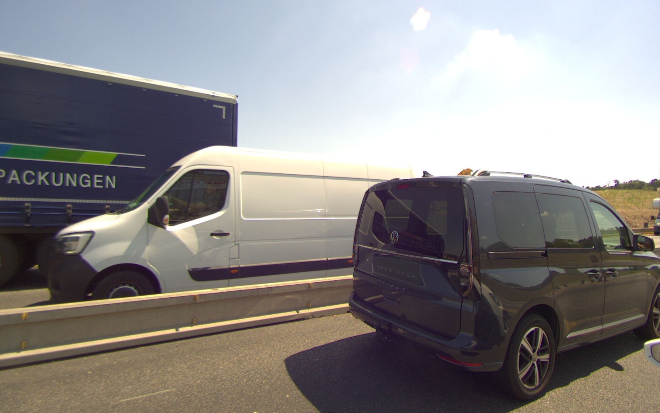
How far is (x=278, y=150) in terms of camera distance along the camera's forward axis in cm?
556

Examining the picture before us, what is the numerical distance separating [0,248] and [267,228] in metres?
6.44

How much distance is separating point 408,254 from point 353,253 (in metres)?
0.40

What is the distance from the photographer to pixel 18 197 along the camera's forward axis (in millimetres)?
5997

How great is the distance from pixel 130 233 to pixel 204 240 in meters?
1.13

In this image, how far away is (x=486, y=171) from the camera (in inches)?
120

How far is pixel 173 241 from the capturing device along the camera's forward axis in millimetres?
4543

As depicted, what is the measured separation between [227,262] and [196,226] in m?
0.65

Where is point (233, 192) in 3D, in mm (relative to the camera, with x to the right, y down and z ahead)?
(-1489, -239, 5101)

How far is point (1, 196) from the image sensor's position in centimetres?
588

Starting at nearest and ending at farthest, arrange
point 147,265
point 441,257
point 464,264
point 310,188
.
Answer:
point 441,257 < point 464,264 < point 147,265 < point 310,188

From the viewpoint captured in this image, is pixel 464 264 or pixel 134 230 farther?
pixel 134 230

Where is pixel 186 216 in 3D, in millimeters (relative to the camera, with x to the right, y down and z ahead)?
(-2035, 105, 4715)

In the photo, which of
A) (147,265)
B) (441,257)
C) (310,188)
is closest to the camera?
(441,257)

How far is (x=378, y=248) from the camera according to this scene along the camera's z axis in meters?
2.01

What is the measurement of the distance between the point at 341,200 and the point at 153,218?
164 inches

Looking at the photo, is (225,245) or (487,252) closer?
(487,252)

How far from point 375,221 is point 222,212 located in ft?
10.7

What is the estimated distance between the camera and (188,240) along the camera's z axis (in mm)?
4620

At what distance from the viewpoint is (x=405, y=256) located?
2036mm

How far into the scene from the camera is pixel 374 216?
6.69ft

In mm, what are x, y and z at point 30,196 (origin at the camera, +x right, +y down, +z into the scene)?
(-5431, -220, 6085)

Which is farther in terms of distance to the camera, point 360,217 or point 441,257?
point 441,257
